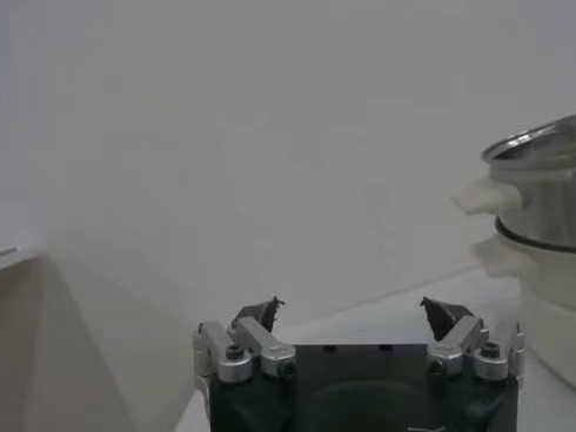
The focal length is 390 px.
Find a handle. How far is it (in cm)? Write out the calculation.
Pixel: (489, 197)
Opposite edges: (453, 196), (521, 196)
Size in pixels = 521 − 453 = 68 px
True size ≈ 6.4 cm
Distance from the camera = focal length × true size ÷ size in pixels = 390 × 6.4 ÷ 68 = 36.7 cm
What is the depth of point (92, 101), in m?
0.61
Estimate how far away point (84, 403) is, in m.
0.73
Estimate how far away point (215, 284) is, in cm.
68.4
